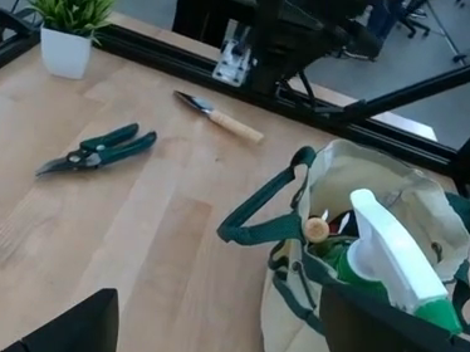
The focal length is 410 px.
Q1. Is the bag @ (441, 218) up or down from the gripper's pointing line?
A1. down

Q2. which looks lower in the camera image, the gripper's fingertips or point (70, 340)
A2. point (70, 340)

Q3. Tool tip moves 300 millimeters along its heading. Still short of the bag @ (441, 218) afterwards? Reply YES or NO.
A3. NO

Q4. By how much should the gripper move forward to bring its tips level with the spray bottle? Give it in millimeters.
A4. 96 millimeters

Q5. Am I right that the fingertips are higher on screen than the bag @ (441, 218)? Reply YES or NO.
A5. NO

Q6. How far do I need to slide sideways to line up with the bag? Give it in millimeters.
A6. 188 millimeters right

